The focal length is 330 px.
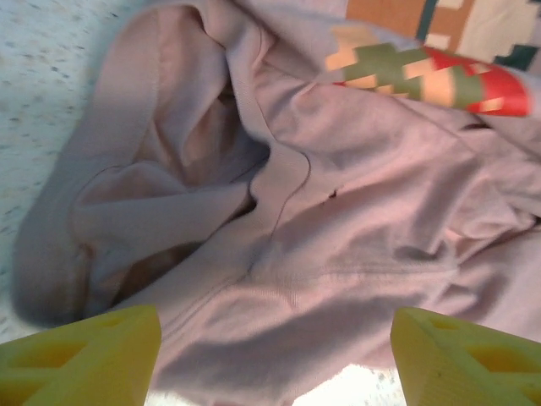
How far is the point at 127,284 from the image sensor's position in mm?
146

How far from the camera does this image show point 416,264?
0.167 meters

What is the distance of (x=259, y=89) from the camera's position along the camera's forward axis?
7.09 inches

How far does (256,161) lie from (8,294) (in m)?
0.124

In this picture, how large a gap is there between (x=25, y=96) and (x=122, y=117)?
0.041 metres

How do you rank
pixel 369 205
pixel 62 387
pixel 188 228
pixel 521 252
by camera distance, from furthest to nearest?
pixel 521 252 > pixel 369 205 > pixel 188 228 > pixel 62 387

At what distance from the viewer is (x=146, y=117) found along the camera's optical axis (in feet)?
0.542

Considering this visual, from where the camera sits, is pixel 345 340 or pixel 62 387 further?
pixel 345 340

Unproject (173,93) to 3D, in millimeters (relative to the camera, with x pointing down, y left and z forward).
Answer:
(-57, 51, 171)

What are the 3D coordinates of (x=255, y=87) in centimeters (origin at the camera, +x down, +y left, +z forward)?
(-6.1, 0.8, 17.5)

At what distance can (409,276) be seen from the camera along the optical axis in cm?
16.6

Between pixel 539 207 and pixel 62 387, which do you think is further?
pixel 539 207

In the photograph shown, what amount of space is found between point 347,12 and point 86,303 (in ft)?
0.646

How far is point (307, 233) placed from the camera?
165mm

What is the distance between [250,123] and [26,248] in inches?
4.39

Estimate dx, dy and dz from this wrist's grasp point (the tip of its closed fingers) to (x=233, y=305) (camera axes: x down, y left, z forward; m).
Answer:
(0.013, 0.018, 0.058)

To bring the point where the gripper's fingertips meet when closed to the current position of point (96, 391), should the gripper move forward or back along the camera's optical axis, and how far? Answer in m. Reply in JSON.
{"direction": "back", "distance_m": 0.030}

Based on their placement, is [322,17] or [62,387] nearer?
[62,387]

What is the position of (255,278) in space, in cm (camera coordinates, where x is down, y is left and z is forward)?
(3.5, 0.7, 15.3)

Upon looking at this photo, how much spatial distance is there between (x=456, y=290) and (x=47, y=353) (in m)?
0.196

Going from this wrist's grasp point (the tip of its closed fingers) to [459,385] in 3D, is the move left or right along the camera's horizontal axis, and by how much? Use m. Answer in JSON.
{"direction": "right", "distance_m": 0.035}

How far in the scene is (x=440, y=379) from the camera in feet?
0.223

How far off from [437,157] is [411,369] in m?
0.142

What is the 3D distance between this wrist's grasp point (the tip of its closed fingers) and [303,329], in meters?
0.069

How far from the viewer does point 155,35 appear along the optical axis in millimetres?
171

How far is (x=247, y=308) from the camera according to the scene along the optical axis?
15.3 centimetres

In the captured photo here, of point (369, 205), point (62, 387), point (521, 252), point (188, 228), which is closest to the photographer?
point (62, 387)
